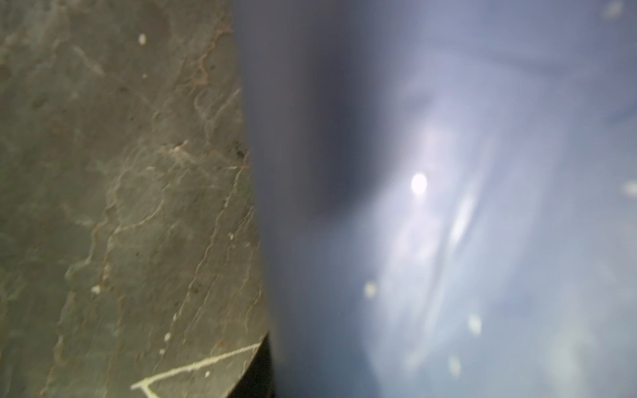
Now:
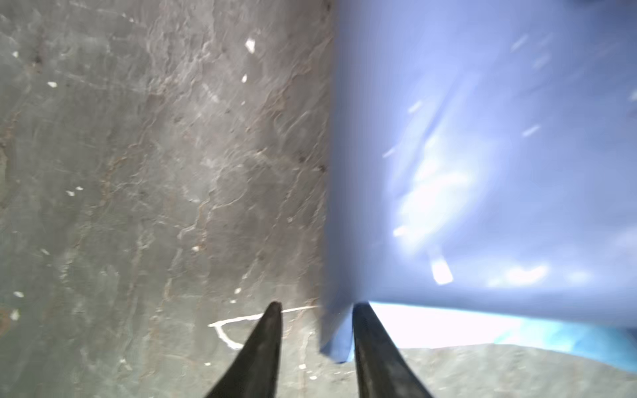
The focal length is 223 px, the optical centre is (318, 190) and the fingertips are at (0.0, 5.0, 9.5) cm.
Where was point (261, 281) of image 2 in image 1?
[198, 320]
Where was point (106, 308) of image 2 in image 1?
out of view
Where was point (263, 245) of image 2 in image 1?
[197, 273]
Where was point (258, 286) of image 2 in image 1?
[195, 327]
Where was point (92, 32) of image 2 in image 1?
out of view
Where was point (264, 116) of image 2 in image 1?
[179, 95]
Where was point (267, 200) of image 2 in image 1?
[196, 213]
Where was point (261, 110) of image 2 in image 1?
[173, 87]
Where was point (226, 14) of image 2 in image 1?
out of view
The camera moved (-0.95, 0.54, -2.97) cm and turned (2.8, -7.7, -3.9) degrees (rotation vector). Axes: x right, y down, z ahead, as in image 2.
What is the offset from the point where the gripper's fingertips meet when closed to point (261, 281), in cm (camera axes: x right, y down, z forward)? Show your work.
Match in image 1: (198, 320)
Lens distortion: small
Corrected for the turn = (198, 320) rotated by (-2.8, 7.7, 3.9) degrees = (223, 319)
Shift in x = 223 - 261 = -38 px
Pixels from centre = 223 - 318 = -95 px
Depth = (focal length * move right - pixels from centre * move ahead) / shift = (223 * (-0.95) - (-95) * (-2.97)) / (-38) = (-211.85 - 282.15) / (-38) = -494 / (-38) = 13.0 cm
Right of the camera ~ -3.3 cm
Down from the camera ~ 5.0 cm
From the fingertips = (right, down, depth) - fingertips = (-3.3, 5.0, 13.0) - (0.0, 5.0, 9.5) = (-3.3, 0.0, 3.5) cm
Would the fingertips close on that exact spot? no
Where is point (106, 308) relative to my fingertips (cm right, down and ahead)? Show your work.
Match in image 1: out of view, so can't triangulate
Estimated depth ~ 14.0 cm
Right of the camera ~ -13.3 cm
Down from the camera ~ 7.0 cm
From the fingertips = (right, down, depth) - fingertips = (-13.3, 7.0, 14.0) - (0.0, 5.0, 9.5) = (-13.3, 2.0, 4.5) cm
Would the fingertips close on that exact spot? no
